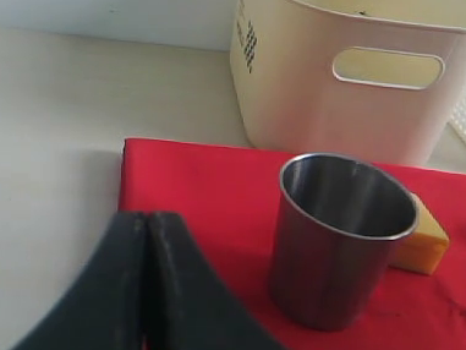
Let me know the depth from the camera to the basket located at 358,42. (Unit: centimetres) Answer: 44.0 cm.
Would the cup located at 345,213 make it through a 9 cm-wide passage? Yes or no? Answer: Yes.
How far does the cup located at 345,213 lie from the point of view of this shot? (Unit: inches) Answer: 14.4 in.
